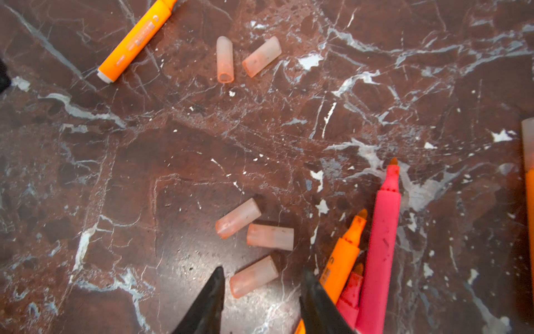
**Question:** If this photo were rotated 180 degrees, would the pen cap at (254, 276) end up to the left or right of the orange pen at (342, 260)?
1. right
2. left
**Answer:** 1

**Question:** If the pen cap at (254, 276) tows the red-pink pen at (377, 275) behind it, which way is the pair heading in the image, right or left?
1. right
2. left
**Answer:** 2

**Question:** Tapping the red-pink pen at (377, 275) on its right edge sends it which way, toward the centre or away from the centre of the image?
1. toward the centre
2. away from the centre
**Answer:** 1

